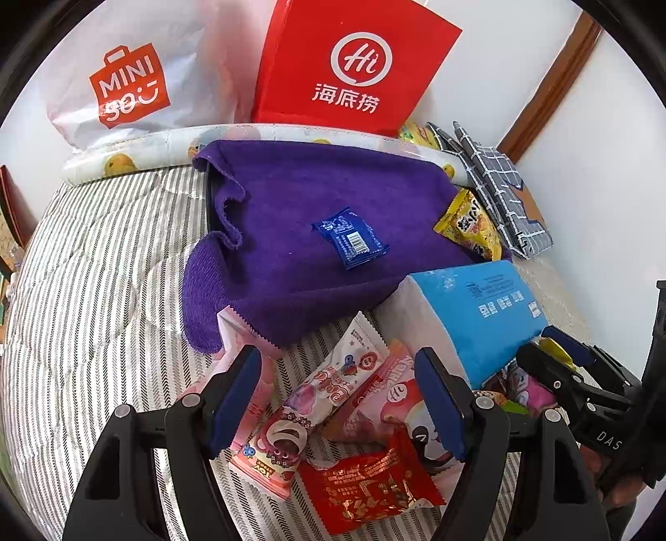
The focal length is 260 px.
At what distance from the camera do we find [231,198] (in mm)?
192

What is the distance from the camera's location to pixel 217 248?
0.149 m

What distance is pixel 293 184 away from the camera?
264 millimetres

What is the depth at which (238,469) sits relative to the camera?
109 millimetres

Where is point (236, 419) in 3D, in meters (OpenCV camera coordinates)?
(-0.036, 0.048, 0.077)

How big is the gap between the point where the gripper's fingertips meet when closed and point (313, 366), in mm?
43

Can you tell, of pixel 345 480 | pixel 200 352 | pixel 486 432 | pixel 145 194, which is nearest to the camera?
pixel 486 432

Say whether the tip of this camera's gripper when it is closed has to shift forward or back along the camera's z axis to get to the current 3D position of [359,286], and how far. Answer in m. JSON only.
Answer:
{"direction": "forward", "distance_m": 0.037}

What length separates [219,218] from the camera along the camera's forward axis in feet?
0.564

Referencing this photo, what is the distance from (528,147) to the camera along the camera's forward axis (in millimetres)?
519

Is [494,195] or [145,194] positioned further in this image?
[494,195]

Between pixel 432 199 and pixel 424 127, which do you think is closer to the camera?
pixel 432 199

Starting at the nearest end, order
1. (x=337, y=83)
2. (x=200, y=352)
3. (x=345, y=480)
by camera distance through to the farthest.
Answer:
(x=345, y=480)
(x=200, y=352)
(x=337, y=83)

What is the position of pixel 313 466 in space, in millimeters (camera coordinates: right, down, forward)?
(-14, 105, 118)

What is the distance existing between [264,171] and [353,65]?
19.0 cm

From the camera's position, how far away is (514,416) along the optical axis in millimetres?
64

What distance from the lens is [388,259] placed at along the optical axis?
242mm

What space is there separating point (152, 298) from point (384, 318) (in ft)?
0.583

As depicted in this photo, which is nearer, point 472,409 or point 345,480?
point 472,409

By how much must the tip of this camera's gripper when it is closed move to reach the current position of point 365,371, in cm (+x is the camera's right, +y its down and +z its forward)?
(1.7, 2.0, 2.2)

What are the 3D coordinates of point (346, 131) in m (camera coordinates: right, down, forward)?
(0.011, -0.203, 0.300)

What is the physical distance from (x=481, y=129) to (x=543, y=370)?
66.7 centimetres

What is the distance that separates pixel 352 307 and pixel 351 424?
0.079 meters

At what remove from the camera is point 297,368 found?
160 millimetres

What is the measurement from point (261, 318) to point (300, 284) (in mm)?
59

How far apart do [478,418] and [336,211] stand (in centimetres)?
23.4

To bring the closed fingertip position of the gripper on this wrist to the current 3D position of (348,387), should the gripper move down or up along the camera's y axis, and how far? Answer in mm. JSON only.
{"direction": "down", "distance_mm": 26}
